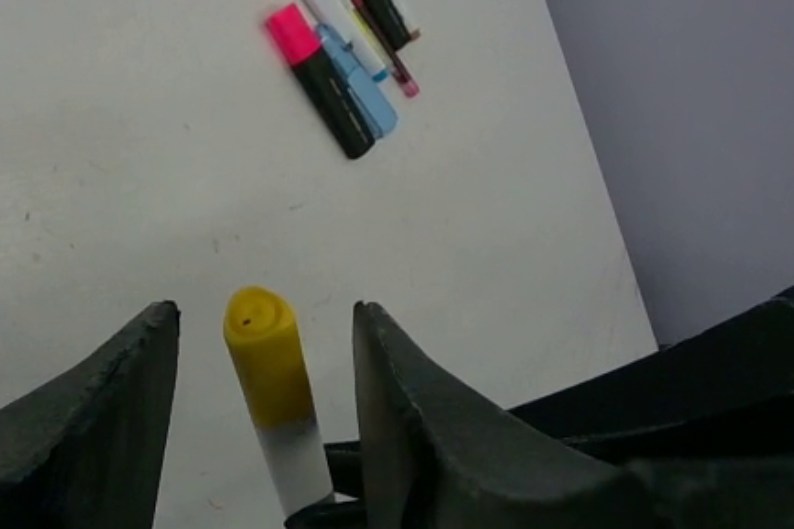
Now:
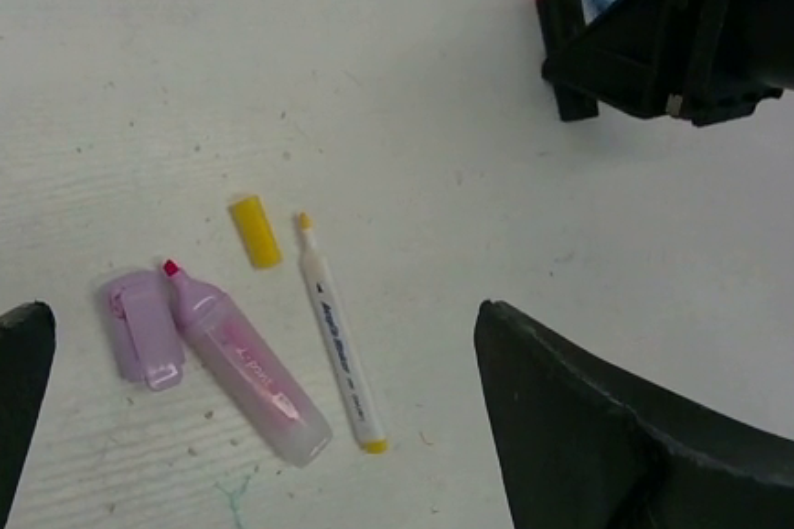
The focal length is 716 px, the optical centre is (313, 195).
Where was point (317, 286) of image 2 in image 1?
hidden
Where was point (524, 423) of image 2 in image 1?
on the gripper
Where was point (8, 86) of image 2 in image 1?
out of view
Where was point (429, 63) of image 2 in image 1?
[172, 140]
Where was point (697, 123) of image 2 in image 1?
moved
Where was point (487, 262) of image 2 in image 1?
hidden
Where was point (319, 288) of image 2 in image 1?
hidden
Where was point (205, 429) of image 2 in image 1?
out of view
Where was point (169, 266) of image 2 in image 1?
out of view
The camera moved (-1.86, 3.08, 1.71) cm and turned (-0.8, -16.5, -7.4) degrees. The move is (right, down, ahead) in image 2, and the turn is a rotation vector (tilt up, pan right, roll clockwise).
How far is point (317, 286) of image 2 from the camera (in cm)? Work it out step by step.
Same point in image 1: hidden, so can't triangulate
Depth ≈ 31.9 cm
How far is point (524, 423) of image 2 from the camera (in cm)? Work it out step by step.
Same point in image 1: it moves with the camera, so can't triangulate
Depth ≈ 11.8 cm
